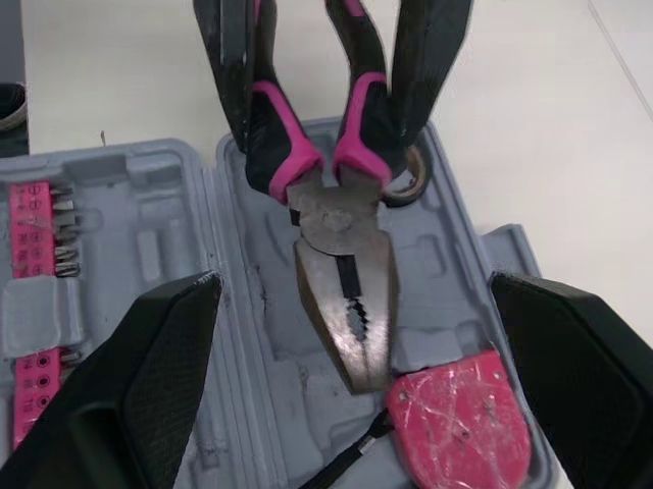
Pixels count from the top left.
Question: Can you estimate how far the tape roll at pixel column 417, row 182 is from pixel column 494, row 350 in centimeters? Digits only.
Answer: 9.2

Question: How much distance separates the camera from pixel column 494, row 350 in centimeters? Digits only.
Answer: 18.7

Question: Where along the depth axis is the tape roll at pixel column 417, row 182, counting from the camera in centimeters? Digits only.
Answer: 21.2

Question: closer one? pixel column 396, row 360 / pixel column 424, row 164
Answer: pixel column 396, row 360

Question: Which is farther away in this picture, pixel column 101, row 155 or pixel column 298, row 146?
Answer: pixel column 101, row 155

Question: Work out how far pixel column 373, row 175 is from the camera's viewpoint. Report lengths in centimeters. Digits only.
Answer: 11.6

Question: Please determine how far apart pixel column 101, row 155 and pixel column 424, row 164 are. Report lengths in centimeters. Digits only.
Answer: 16.0

